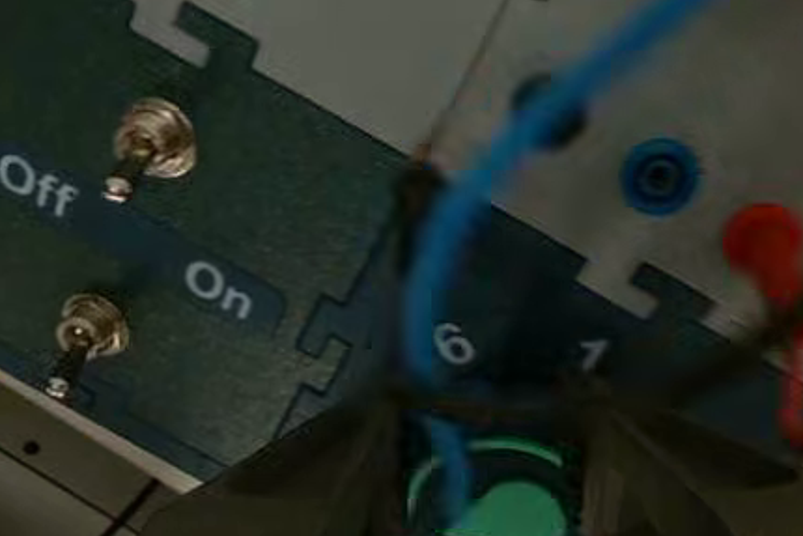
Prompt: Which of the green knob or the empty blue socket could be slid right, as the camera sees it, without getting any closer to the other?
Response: the empty blue socket

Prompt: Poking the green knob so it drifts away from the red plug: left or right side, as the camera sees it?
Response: right

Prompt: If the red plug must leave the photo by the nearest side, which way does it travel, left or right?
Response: right

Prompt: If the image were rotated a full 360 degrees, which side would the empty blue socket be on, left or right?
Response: right

